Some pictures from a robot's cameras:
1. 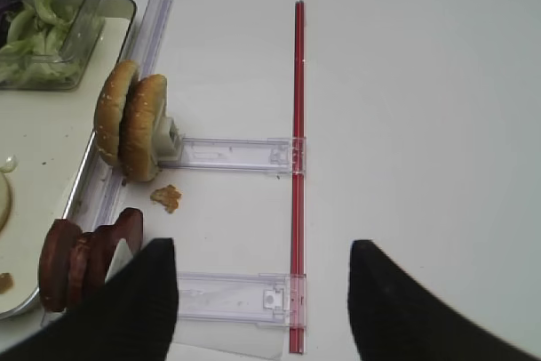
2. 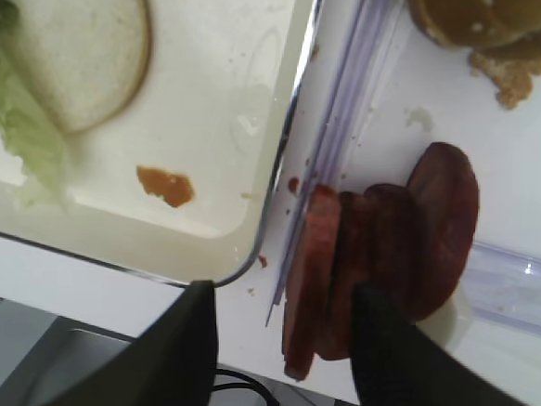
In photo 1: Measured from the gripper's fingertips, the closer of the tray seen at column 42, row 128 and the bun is the bun.
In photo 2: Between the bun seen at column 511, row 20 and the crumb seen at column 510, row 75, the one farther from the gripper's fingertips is the crumb.
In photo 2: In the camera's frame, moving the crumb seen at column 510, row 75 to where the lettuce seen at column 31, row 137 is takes 17 cm left, 2 cm down and 0 cm back.
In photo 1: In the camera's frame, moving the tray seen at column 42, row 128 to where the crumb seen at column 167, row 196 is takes 13 cm right, 6 cm down and 4 cm back.
